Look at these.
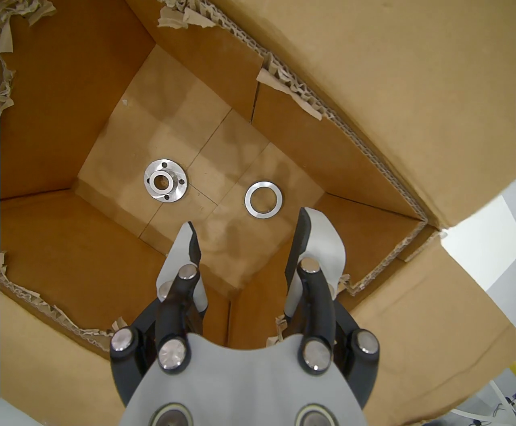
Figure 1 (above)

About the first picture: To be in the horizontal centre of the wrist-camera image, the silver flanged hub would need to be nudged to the right.
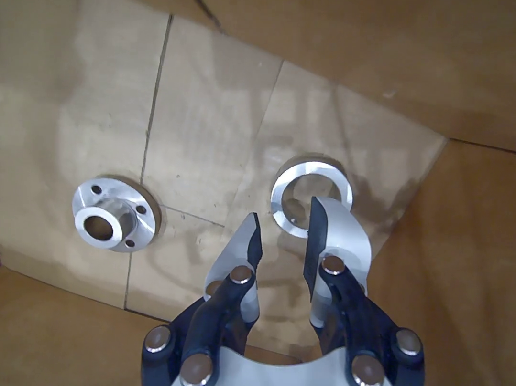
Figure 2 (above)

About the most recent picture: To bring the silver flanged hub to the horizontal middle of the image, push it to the right.
